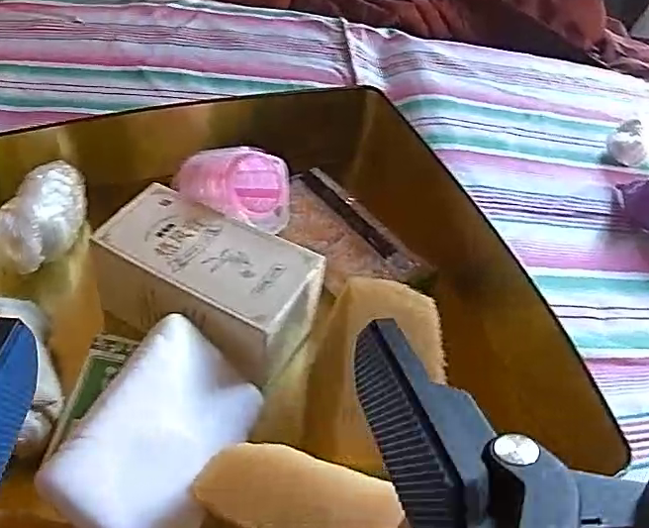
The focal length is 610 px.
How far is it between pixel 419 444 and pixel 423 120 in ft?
1.305

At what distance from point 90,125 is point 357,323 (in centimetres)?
19.4

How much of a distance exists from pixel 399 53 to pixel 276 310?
359 mm

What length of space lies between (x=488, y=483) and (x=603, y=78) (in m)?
0.607

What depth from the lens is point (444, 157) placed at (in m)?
0.430

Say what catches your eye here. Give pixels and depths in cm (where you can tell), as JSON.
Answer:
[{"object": "white block", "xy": [153, 447], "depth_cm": 19.7}, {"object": "tan sponge", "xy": [296, 511], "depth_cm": 18.6}, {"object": "gold tray", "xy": [523, 264]}]

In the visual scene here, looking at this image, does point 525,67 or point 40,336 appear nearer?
point 40,336

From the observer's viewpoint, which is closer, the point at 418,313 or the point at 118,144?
the point at 418,313

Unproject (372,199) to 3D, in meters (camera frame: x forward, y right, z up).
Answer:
(0.389, 0.031, 0.040)

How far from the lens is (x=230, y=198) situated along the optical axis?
0.948ft

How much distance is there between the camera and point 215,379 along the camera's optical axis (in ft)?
0.792

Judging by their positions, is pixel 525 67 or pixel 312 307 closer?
pixel 312 307

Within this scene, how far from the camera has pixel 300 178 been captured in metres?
0.355

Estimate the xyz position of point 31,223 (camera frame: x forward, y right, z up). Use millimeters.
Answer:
(284, -148, 18)

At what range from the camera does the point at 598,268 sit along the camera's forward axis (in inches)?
15.08

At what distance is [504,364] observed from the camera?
31.0 cm

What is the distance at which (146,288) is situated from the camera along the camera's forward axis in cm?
26.3

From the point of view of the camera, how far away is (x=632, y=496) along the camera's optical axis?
8.3 centimetres
